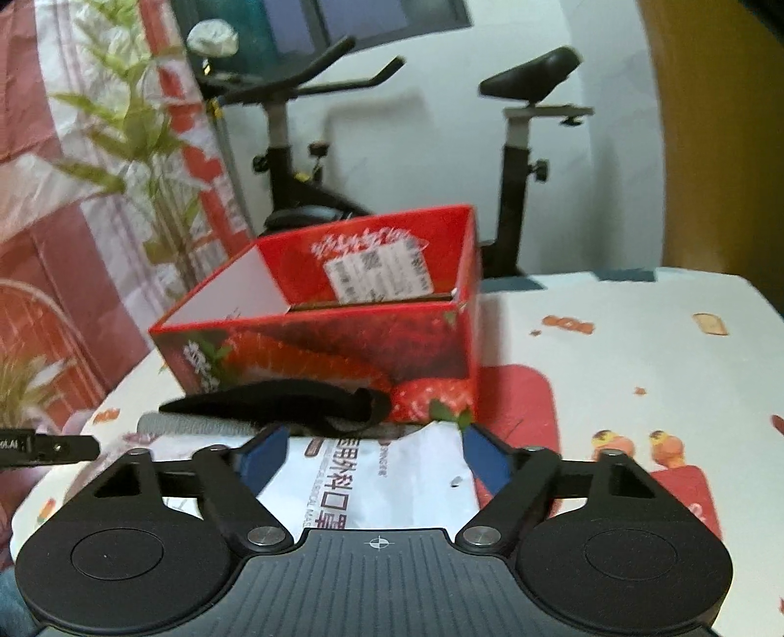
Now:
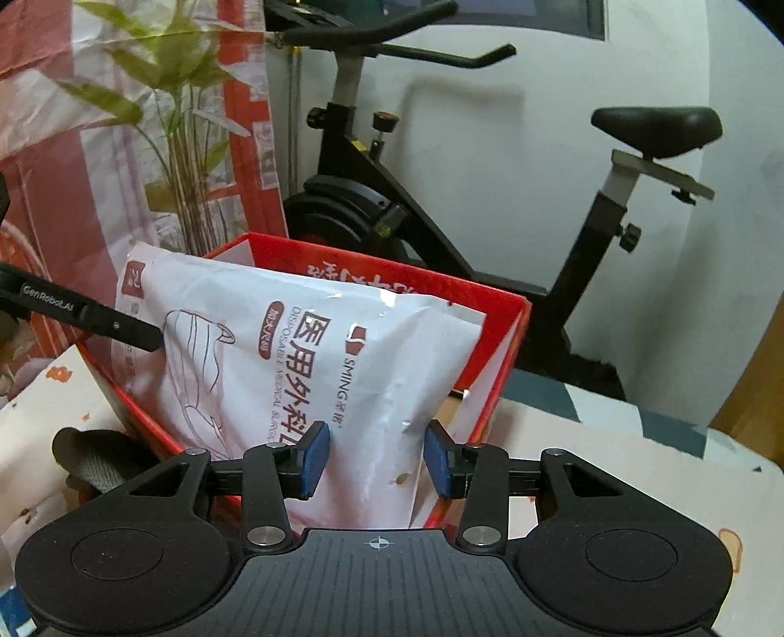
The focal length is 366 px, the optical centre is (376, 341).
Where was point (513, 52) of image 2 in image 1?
[403, 61]
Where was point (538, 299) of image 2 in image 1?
[487, 249]
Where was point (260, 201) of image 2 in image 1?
[236, 242]
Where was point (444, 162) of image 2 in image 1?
[373, 172]
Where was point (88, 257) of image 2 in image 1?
[108, 312]
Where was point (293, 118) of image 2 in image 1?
[232, 175]
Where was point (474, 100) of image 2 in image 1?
[382, 112]
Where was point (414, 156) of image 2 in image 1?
[346, 176]
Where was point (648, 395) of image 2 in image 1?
hidden
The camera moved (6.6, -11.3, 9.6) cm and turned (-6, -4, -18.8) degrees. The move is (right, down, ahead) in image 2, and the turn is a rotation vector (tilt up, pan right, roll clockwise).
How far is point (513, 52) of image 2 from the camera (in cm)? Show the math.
Match in image 1: (403, 61)
Lens distortion: too large to triangulate
Depth ~ 56.6 cm
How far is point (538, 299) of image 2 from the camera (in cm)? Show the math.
Match in image 1: (487, 249)
Lens distortion: too large to triangulate
Depth ~ 68.5 cm
